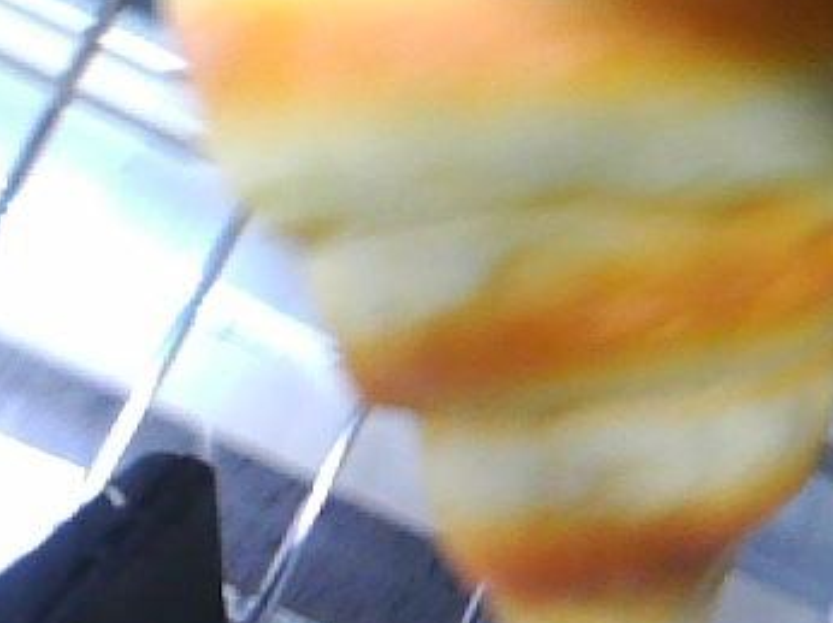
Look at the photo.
[request] What's the left-right and up-down distance between where the gripper is pointing and the bread (cm)? Number only. Positive means right and up.
[reply] (+0.3, +3.8)
